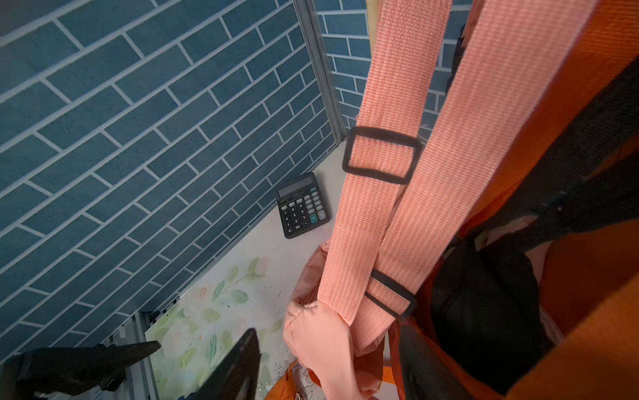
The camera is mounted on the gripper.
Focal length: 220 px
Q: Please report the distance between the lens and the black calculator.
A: about 22.9 inches
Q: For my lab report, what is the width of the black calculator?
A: about 4.6 inches
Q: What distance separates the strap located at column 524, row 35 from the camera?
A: about 3.7 inches
